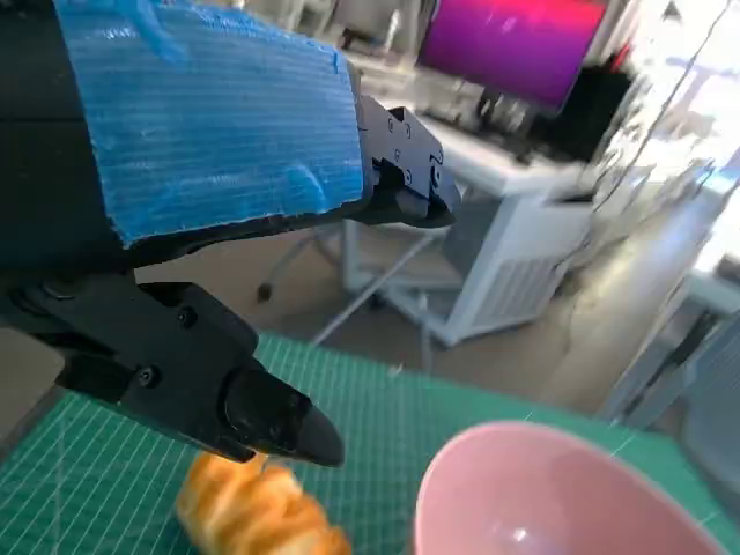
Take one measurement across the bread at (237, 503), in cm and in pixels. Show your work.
Actual span ≈ 8.3 cm
Opposite edges: (176, 503), (318, 503)
Span in the image = 318 − 176 = 142 px
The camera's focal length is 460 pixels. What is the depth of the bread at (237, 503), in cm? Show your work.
Distance from the camera = focal length × actual span ÷ span in the image = 460 × 8.3 ÷ 142 = 26.9 cm
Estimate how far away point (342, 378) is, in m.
0.43
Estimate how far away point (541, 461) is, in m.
0.30
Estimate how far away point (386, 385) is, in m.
0.44
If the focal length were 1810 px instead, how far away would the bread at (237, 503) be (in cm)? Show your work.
Distance from the camera = focal length × actual span ÷ span in the image = 1810 × 8.3 ÷ 142 = 105.8 cm
